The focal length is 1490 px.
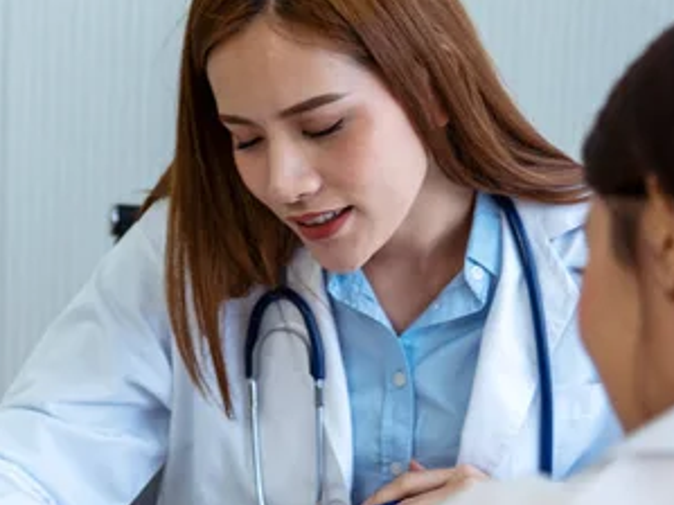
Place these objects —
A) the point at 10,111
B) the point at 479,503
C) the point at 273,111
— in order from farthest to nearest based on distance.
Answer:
the point at 10,111 > the point at 273,111 > the point at 479,503

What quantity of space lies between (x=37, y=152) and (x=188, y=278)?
2.75ft

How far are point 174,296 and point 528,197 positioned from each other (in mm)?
388

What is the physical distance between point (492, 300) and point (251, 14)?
39cm

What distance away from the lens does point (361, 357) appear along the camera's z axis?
156 centimetres

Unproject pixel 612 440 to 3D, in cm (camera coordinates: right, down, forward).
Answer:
(28, 19, 155)

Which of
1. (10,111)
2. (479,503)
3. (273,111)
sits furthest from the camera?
(10,111)

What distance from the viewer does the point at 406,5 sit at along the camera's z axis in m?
1.42

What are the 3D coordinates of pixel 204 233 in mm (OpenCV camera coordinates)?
(-136, -20, 1525)

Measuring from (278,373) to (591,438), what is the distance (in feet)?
1.07

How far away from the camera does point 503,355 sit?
1504mm

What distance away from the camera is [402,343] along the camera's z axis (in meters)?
1.54

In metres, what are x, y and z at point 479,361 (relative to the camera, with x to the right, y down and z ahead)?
(0.14, 0.11, 1.50)

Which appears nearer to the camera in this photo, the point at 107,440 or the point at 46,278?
the point at 107,440

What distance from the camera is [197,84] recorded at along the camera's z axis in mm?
1499

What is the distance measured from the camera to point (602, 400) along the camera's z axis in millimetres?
1525

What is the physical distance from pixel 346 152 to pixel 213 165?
180mm

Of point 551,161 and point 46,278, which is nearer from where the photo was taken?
point 551,161

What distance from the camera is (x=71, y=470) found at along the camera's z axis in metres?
1.47

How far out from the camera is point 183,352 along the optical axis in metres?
1.52

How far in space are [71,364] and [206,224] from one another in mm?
200

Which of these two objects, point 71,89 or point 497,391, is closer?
point 497,391

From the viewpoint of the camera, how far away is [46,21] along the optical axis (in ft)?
7.42
